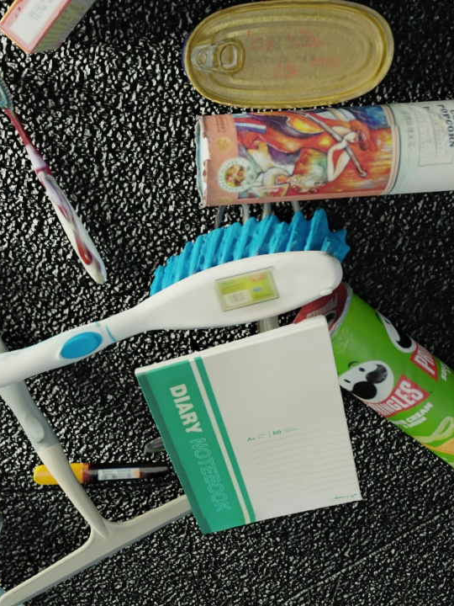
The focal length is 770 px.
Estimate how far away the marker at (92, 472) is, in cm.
70.0
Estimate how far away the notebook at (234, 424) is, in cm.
63.8
